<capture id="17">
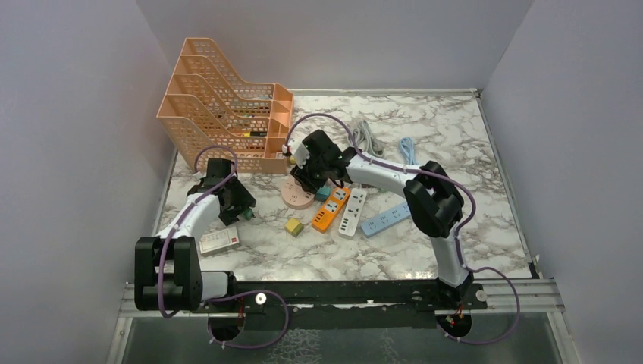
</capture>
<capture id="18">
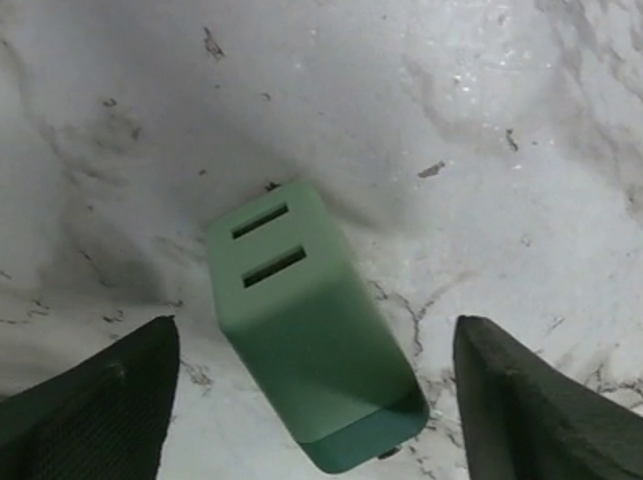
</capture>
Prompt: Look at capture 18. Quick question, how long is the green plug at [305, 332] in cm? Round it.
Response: Approx. 6 cm.

